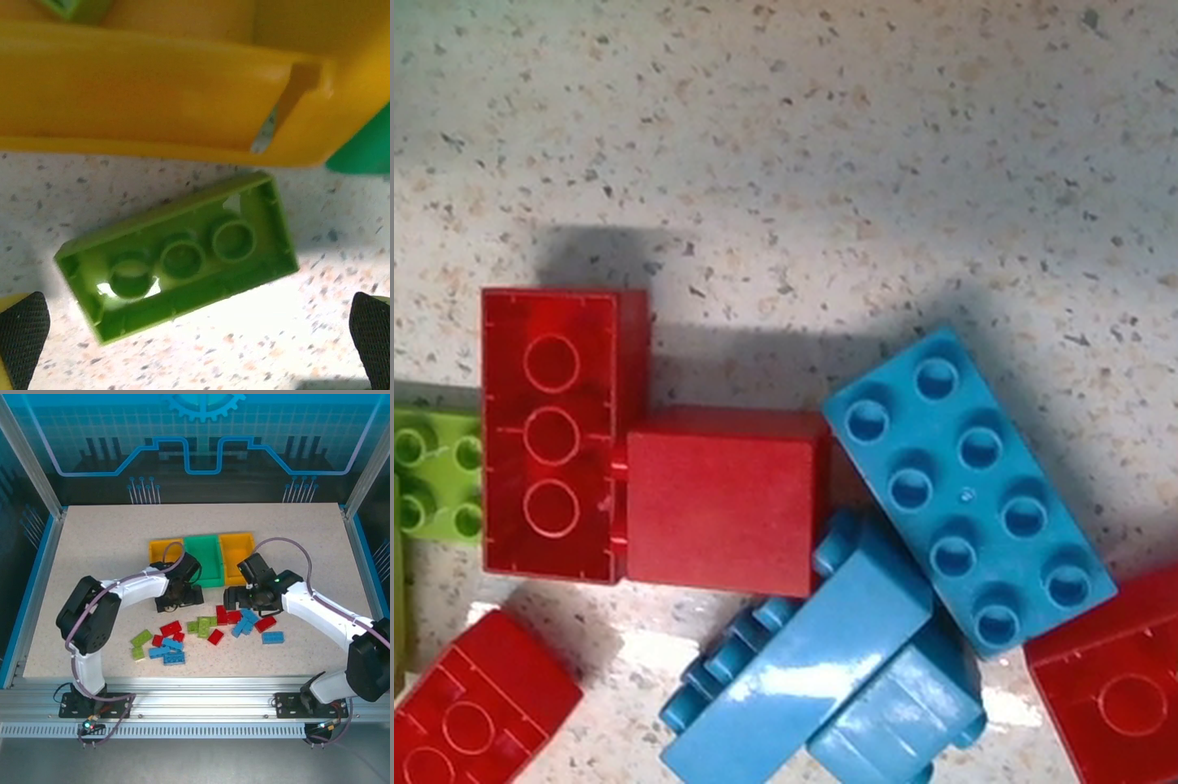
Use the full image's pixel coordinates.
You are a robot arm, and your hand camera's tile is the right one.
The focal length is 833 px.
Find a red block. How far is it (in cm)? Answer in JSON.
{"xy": [727, 500], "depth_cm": 16.4}
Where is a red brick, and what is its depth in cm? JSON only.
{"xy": [564, 433], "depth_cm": 18.1}
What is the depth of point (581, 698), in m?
0.200
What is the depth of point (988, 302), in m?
0.183
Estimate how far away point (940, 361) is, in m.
0.163
